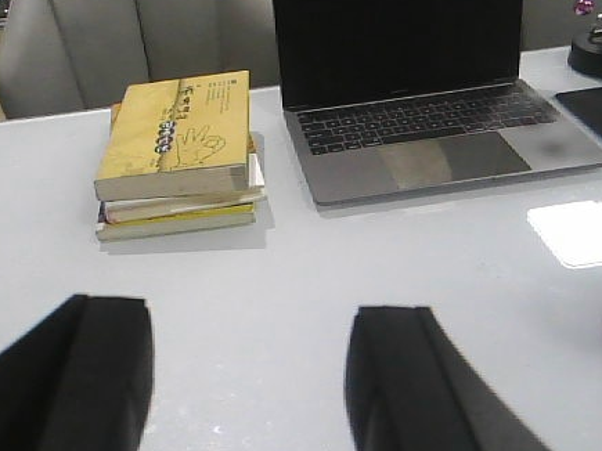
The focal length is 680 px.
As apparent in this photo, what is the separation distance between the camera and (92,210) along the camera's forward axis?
0.692 metres

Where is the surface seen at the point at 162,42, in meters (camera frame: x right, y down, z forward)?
(-0.234, -0.311, 1.127)

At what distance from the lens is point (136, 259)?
625mm

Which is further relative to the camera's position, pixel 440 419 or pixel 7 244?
pixel 7 244

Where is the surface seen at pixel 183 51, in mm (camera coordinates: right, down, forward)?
(-200, -296, 1135)

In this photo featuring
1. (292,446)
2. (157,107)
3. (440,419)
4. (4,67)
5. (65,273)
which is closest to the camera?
(440,419)

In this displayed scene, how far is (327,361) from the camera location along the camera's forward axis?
20.35 inches

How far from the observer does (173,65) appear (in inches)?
45.12

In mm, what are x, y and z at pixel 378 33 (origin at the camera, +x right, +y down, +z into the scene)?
(92, -229, 809)

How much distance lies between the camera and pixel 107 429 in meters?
0.080

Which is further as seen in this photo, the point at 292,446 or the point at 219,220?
the point at 219,220

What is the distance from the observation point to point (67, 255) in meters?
0.635

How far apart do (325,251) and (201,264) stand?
11.4cm

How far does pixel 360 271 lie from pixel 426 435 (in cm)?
51.7

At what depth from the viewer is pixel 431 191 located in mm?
686

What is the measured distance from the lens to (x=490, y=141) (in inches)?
29.29

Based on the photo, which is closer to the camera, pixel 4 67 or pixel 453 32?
pixel 453 32

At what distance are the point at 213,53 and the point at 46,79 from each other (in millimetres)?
280

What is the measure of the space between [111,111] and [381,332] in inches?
32.68

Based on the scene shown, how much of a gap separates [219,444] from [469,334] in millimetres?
207

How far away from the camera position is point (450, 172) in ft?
2.299

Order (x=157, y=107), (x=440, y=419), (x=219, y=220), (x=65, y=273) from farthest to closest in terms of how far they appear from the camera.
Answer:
(x=157, y=107) → (x=219, y=220) → (x=65, y=273) → (x=440, y=419)

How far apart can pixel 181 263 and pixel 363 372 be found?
0.529m
